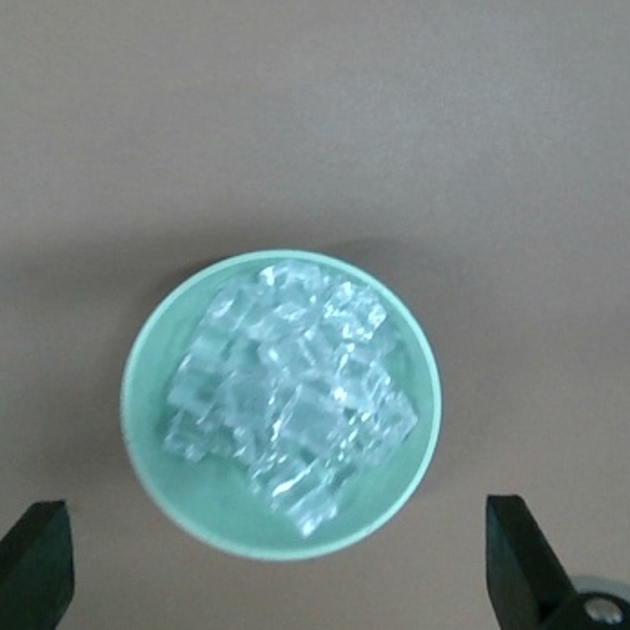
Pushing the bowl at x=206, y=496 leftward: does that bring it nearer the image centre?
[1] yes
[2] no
2
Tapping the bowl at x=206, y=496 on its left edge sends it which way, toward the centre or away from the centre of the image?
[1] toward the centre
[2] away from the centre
1
